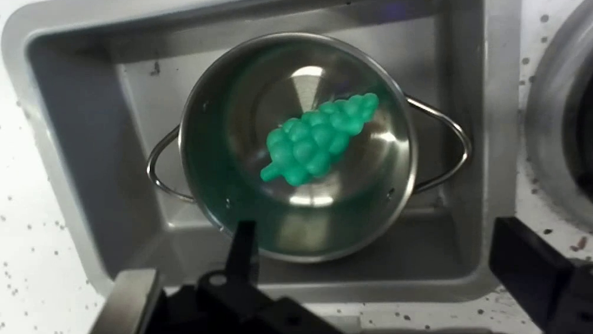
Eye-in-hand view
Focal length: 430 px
Question: How far off is the silver pot seen at x=302, y=238 from whoever took this picture, in cm?
Answer: 26.0 centimetres

Question: Estimate the distance from the camera to the green grapes seen at x=317, y=141. In cm, please.
Answer: 22.4 centimetres

Question: I'd like to know the distance between the silver pot seen at x=302, y=238 and the green grapes seen at x=317, y=141. In cm, please.
Answer: 6.7 centimetres

Question: What distance separates the point at x=48, y=263 from the camera, in cm?
Answer: 28.6 centimetres

Question: So how far away from us is the point at x=40, y=235 in this picture, in cm?
Answer: 27.9 centimetres

Question: Less than 50 centimetres from the camera: is that where the point at x=514, y=179 is?
Answer: yes

